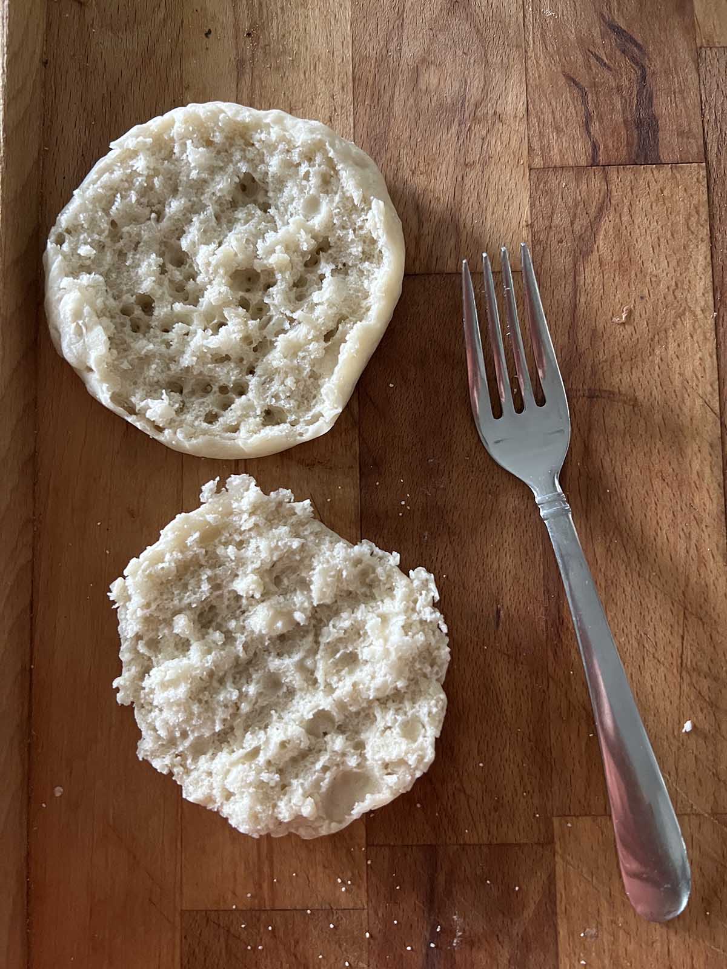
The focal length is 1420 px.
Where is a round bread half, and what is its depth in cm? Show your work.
Location: (279, 664)
Opposite edges: (166, 527), (392, 797)
Apparent span = √((392 - 166)² + (797 - 527)²) = 352 px
Actual span ≈ 9.4 cm
Depth = focal length · actual span / apparent span = 1420 · 9.4 / 352 = 37.9 cm
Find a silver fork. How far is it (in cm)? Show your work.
Location: (598, 651)
Opposite edges: (487, 259), (671, 918)
Apparent span = √((671 - 487)² + (918 - 259)²) = 684 px
Actual span ≈ 18.3 cm
Depth = focal length · actual span / apparent span = 1420 · 18.3 / 684 = 38.0 cm
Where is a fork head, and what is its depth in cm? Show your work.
Location: (536, 421)
Opposite edges: (484, 253), (540, 497)
Apparent span = √((540 - 484)² + (497 - 253)²) = 250 px
Actual span ≈ 7.0 cm
Depth = focal length · actual span / apparent span = 1420 · 7.0 / 250 = 39.8 cm
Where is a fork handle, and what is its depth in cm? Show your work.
Location: (620, 739)
Opposite edges: (554, 492), (670, 917)
Apparent span = √((670 - 554)² + (917 - 492)²) = 441 px
Actual span ≈ 11.6 cm
Depth = focal length · actual span / apparent span = 1420 · 11.6 / 441 = 37.4 cm
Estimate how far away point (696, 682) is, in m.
0.39
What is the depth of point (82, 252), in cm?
38.9
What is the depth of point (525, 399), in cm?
39.4
